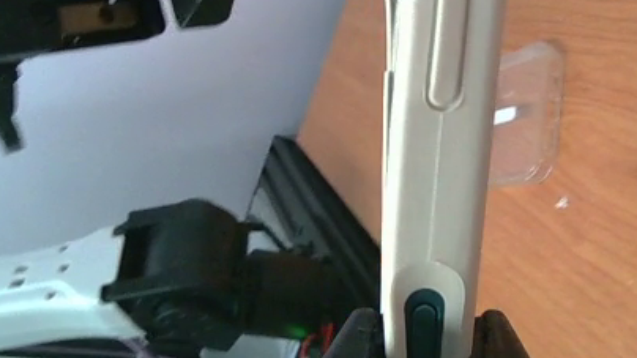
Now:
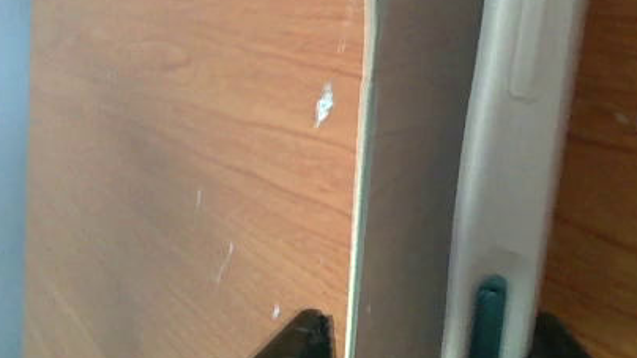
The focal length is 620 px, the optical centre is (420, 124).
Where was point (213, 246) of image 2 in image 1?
out of view
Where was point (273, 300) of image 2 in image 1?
out of view
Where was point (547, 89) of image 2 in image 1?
out of view
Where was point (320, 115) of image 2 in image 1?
out of view
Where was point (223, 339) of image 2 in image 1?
out of view
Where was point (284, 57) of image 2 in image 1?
out of view
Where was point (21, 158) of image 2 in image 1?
out of view
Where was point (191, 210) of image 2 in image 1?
out of view
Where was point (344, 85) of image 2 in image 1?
out of view
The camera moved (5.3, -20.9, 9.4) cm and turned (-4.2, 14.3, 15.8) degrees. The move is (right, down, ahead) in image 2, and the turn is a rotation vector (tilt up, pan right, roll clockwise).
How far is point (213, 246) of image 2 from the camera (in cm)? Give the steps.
In image 1: out of view, so can't triangulate
Estimated depth ≈ 23.0 cm
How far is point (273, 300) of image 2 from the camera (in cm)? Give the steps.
In image 1: out of view, so can't triangulate
Estimated depth ≈ 19.7 cm
